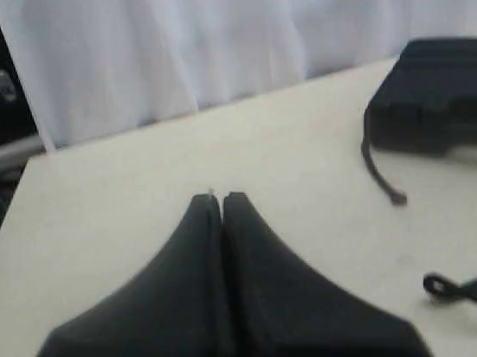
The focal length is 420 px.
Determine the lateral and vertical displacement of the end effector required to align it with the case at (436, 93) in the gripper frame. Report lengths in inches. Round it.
9in to the right, 2in down
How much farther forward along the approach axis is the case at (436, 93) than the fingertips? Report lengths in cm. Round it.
33cm
